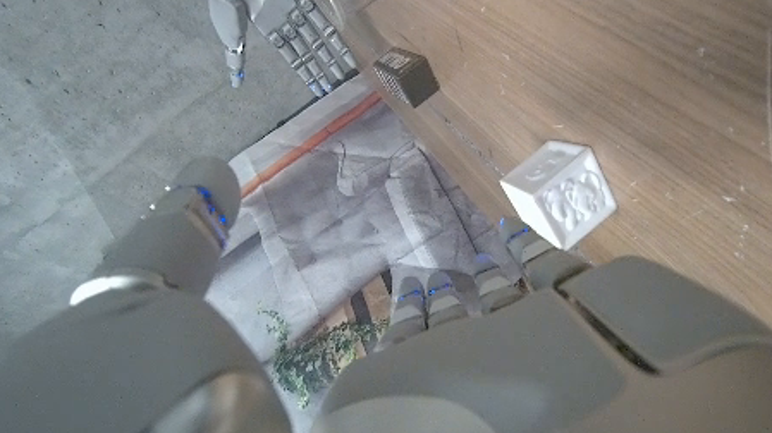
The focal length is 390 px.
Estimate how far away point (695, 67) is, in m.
0.159
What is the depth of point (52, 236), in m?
0.991
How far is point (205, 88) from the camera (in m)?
0.969
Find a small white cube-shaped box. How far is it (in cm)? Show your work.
Location: (557, 189)
Endpoints: (531, 154), (592, 229)
Span in pixels = sqrt((592 - 531)^2 + (229 - 154)^2) = 97 px
Actual span ≈ 7.0 cm
Depth = focal length * actual span / span in pixels = 390 * 7.0 / 97 = 28.1 cm
